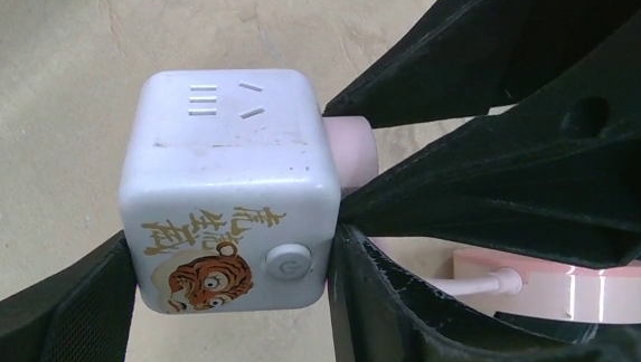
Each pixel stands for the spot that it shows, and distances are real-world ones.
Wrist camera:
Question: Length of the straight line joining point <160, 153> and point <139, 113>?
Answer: About 2.2 centimetres, straight-line.

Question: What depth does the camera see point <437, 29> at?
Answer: That's 13.7 centimetres.

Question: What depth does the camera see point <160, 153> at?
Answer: Close to 11.8 centimetres.

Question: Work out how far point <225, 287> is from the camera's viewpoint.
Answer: Its depth is about 13.8 centimetres.

